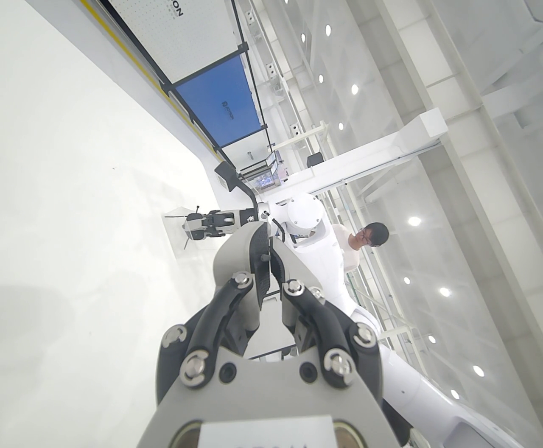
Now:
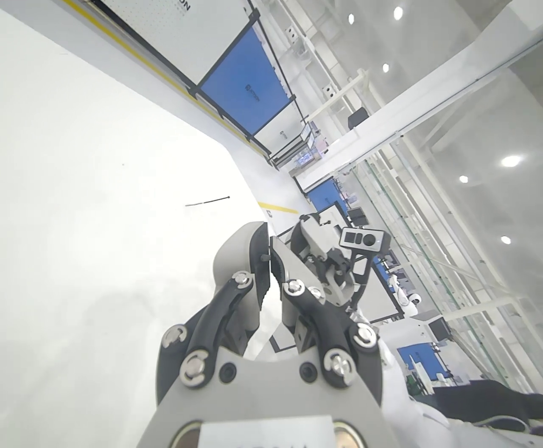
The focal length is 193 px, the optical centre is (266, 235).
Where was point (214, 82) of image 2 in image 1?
[192, 87]
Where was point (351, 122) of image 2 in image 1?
[309, 161]
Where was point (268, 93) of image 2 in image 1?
[243, 115]
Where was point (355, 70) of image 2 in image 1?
[318, 120]
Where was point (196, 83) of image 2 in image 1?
[171, 81]
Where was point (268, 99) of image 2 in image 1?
[241, 119]
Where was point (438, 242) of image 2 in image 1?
[361, 276]
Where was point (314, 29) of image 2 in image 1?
[290, 74]
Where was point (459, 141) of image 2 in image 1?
[385, 198]
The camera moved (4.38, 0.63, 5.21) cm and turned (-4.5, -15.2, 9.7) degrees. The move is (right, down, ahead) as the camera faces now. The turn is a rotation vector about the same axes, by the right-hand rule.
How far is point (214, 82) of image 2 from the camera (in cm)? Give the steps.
Same point in image 1: (192, 87)
Lens distortion: small
With the camera's turn undone = (192, 87) rotated by (4.5, 15.2, -9.7) degrees = (220, 85)
Shift in x = 220 - 214 = 6 px, too small to triangulate
Depth by eye ~ 192.6 cm
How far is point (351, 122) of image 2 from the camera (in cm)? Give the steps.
Same point in image 1: (309, 161)
Lens distortion: small
With the camera's turn undone = (309, 161) rotated by (4.5, 15.2, -9.7) degrees = (353, 123)
Shift in x = 353 - 351 = 2 px, too small to triangulate
Depth by eye ~ 346.3 cm
